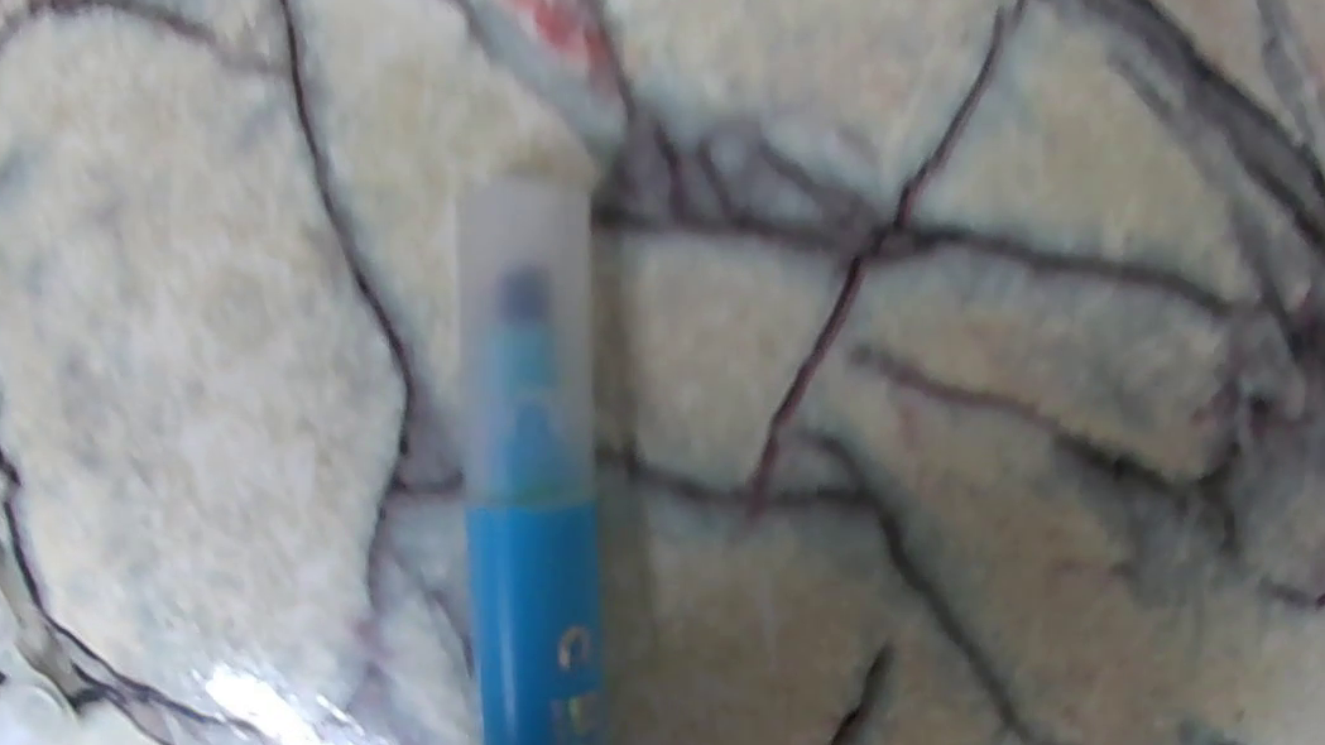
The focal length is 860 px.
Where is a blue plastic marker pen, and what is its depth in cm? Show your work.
Position in the image: (524, 230)
Opposite edges: (473, 644), (598, 638)
Apparent size = √((598 - 473)² + (644 - 638)²) = 125 px
Actual size ≈ 1.4 cm
Depth = focal length × actual size / apparent size = 860 × 1.4 / 125 = 9.6 cm
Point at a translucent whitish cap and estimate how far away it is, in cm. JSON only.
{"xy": [25, 733], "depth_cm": 10.6}
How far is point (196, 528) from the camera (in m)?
0.11
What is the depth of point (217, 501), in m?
0.11
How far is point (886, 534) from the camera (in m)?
0.10
